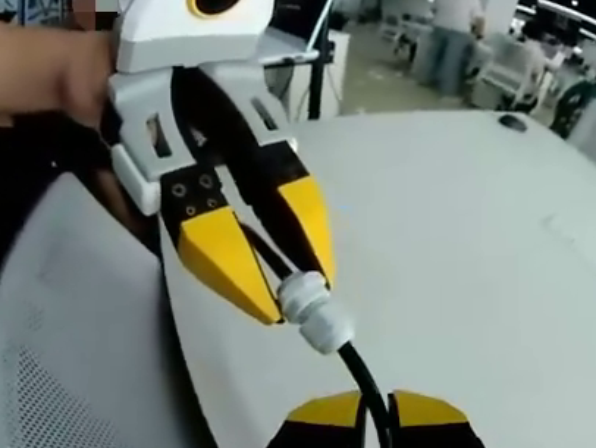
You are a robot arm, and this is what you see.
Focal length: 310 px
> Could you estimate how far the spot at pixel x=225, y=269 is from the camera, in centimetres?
10.8 cm
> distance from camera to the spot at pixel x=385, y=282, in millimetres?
333 mm
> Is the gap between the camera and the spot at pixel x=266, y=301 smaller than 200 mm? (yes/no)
yes
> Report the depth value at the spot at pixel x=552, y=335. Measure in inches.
10.2 in
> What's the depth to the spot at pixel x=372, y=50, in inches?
167.3 in
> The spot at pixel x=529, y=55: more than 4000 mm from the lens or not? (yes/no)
no
